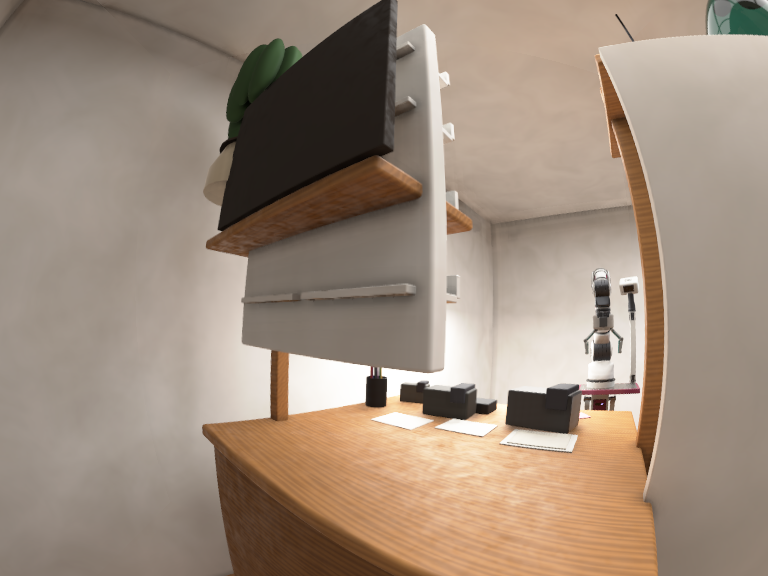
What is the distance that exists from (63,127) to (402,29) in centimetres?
157.9

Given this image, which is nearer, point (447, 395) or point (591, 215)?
point (447, 395)

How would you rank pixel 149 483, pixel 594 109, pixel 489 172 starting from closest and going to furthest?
pixel 149 483 < pixel 594 109 < pixel 489 172

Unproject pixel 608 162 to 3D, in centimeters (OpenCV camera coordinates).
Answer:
(189.7, -106.0, 205.8)

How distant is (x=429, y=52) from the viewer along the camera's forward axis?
1.800 ft

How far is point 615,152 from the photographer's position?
0.905 meters

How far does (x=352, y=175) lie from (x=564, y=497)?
703 mm

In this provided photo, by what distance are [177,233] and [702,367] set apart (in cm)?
167.0

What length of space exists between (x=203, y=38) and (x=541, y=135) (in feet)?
7.373

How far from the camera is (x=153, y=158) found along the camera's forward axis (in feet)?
3.351

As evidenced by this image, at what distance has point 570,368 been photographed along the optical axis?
302.7 cm

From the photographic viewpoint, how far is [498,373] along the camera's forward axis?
141.02 inches

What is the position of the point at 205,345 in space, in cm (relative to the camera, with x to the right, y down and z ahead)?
(-77.1, 24.8, 120.3)

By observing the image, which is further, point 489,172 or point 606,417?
point 489,172

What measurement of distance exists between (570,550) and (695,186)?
0.660 m

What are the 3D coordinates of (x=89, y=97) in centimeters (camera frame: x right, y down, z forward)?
(-124.0, -80.2, 73.7)

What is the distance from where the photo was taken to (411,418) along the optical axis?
111.5 cm

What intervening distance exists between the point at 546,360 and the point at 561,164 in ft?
7.024

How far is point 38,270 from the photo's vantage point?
0.650 meters

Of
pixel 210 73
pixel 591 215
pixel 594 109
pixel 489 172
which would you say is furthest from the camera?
pixel 591 215

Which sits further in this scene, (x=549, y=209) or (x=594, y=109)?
(x=549, y=209)

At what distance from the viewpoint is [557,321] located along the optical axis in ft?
10.522

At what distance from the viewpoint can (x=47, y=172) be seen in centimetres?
65.0
